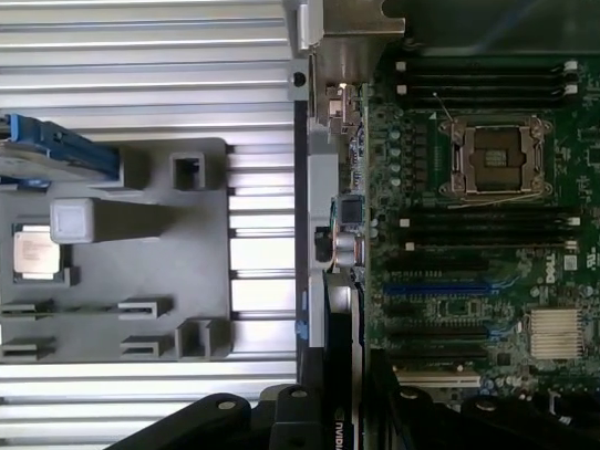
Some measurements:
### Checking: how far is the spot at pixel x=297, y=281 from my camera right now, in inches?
16.1

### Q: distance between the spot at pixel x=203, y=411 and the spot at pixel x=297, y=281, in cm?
30.6

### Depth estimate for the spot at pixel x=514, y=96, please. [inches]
15.0

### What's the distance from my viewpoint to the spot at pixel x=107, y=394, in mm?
424

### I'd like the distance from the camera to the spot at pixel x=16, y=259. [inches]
15.9

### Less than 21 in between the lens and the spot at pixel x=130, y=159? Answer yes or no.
Yes

